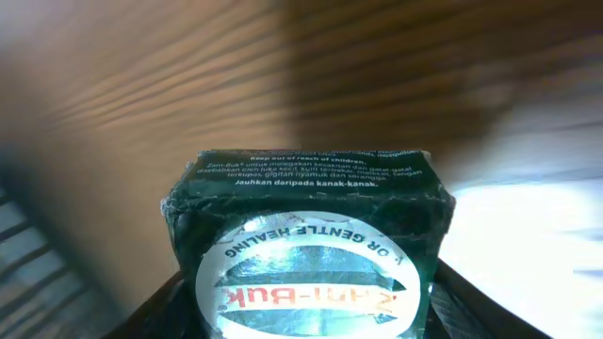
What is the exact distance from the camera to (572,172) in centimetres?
8.3

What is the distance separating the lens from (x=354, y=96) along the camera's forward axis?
10.3cm

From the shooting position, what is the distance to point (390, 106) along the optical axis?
98 millimetres

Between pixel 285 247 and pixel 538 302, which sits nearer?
pixel 285 247

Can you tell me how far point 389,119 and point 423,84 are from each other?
0.015 metres

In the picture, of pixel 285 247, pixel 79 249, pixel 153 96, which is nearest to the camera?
pixel 285 247

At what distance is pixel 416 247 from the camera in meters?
0.061

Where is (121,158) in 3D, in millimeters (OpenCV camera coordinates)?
(-122, -6, 208)

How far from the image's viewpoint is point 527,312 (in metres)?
0.112

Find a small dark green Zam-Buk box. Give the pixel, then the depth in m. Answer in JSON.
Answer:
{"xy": [306, 203], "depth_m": 0.060}

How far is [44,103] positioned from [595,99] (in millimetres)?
300

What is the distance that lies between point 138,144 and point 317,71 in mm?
136

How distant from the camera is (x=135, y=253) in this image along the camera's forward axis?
0.292 metres

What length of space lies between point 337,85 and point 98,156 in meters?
0.202

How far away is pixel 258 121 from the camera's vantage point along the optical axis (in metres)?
0.129

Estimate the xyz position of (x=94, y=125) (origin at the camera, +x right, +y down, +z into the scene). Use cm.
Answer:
(-13.7, -2.8, 20.3)

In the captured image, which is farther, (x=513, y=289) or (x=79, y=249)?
(x=79, y=249)

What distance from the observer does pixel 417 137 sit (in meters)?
0.099
